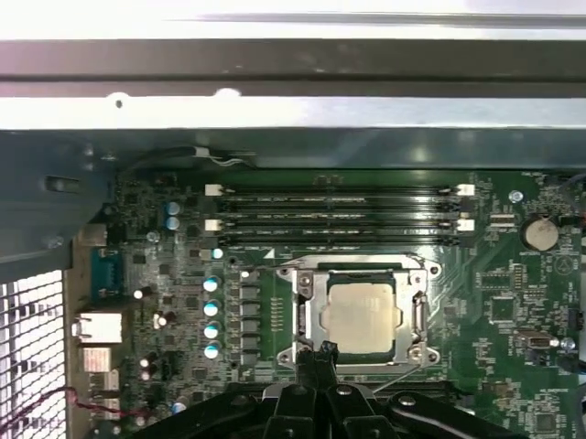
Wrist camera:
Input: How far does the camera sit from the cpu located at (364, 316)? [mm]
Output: about 223 millimeters
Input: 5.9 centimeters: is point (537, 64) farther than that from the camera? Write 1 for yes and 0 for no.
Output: 1
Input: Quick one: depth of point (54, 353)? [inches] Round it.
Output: about 7 inches
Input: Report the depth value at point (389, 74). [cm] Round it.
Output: about 8 centimeters
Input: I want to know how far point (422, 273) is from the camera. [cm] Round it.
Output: about 22 centimeters
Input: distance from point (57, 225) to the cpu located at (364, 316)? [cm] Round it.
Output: about 17 centimeters
